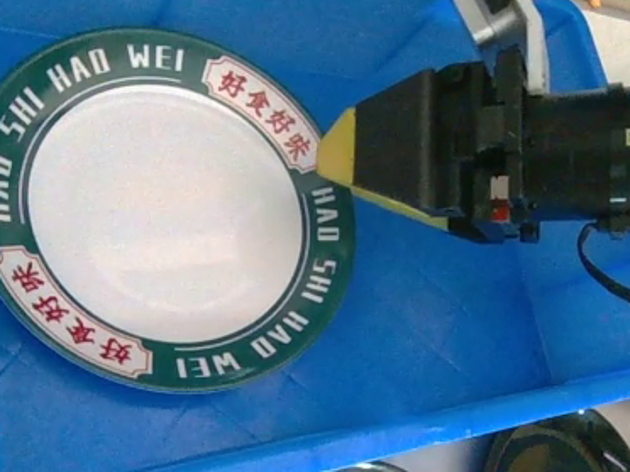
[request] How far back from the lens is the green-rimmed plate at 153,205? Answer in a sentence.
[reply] It's 307 millimetres away.
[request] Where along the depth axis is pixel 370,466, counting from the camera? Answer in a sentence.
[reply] I'd say 321 millimetres.
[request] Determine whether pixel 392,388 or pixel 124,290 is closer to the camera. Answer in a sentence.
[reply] Pixel 124,290 is closest.
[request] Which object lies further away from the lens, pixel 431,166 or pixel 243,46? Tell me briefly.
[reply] Looks like pixel 243,46.
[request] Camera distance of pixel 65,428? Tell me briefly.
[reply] About 269 millimetres.
